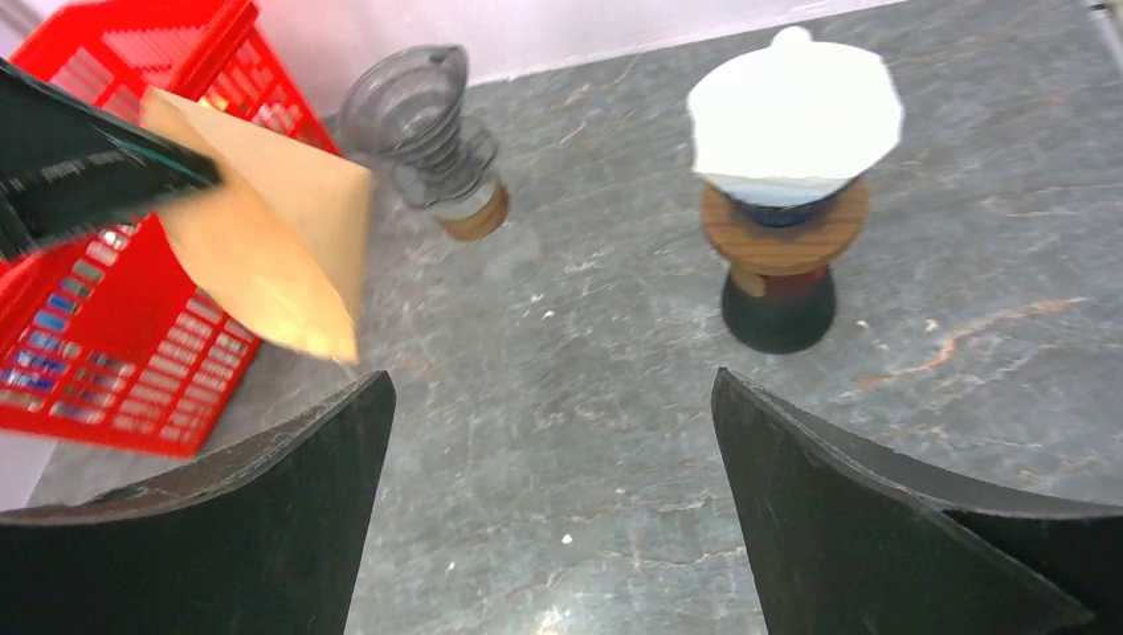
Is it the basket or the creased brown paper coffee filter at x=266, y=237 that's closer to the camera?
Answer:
The creased brown paper coffee filter
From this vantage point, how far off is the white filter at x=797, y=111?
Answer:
28.9 centimeters
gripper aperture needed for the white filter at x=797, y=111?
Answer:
11.1 centimeters
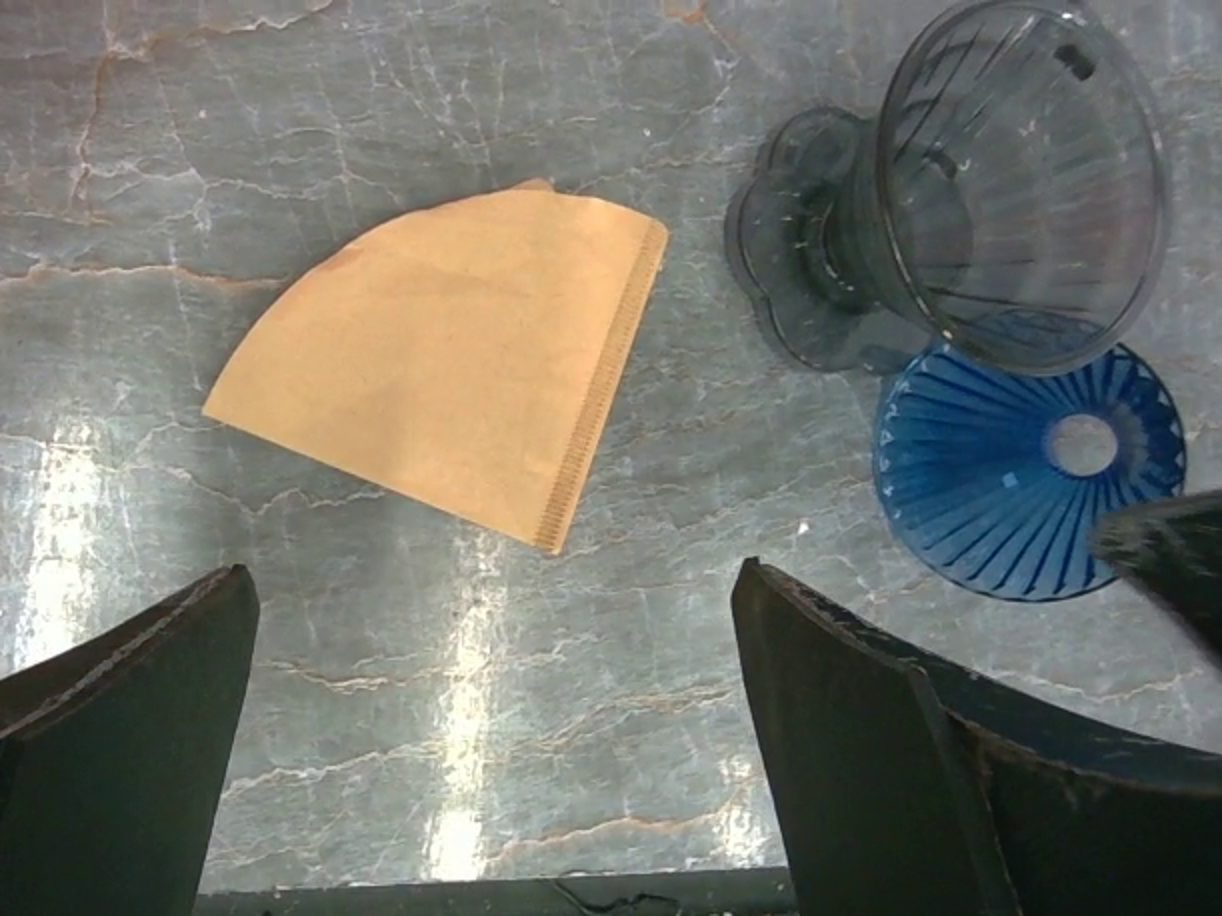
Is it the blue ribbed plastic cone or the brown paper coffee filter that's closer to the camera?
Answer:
The brown paper coffee filter
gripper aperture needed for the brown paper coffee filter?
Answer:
10.3 centimeters
